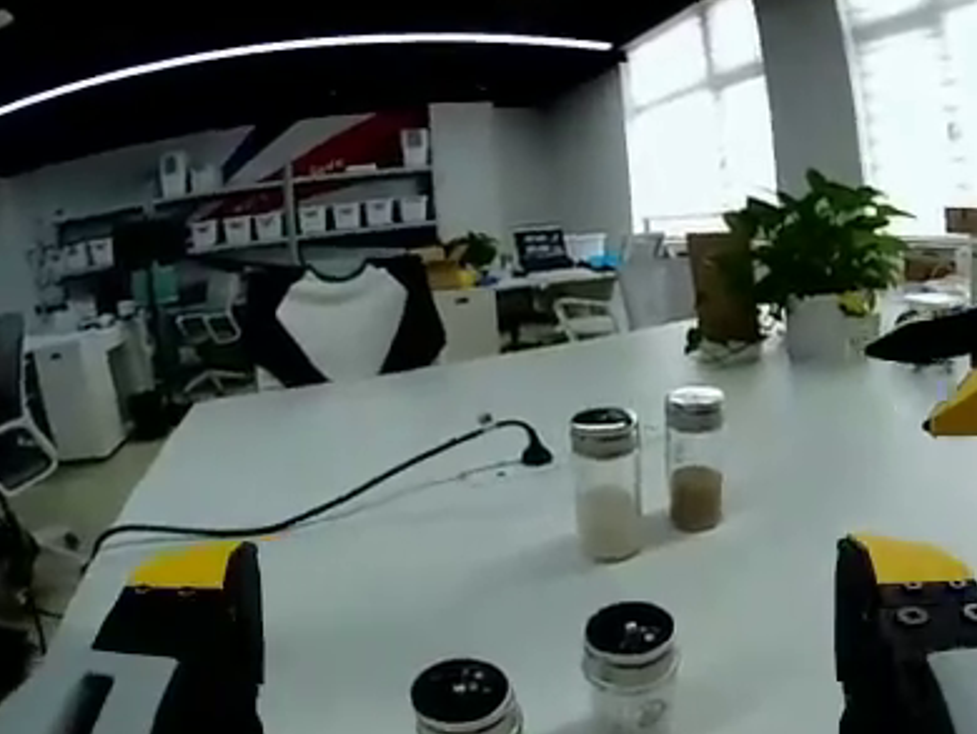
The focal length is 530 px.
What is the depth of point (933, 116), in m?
1.879
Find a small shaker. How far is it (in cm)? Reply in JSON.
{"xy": [632, 660], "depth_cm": 19.3}
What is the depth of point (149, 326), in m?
3.248
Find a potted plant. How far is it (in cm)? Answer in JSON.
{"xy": [822, 251], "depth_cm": 88.3}
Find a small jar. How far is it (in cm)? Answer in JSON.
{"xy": [604, 439], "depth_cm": 38.7}
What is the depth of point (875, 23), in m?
2.031
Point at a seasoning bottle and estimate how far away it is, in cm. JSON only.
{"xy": [467, 710], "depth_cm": 16.5}
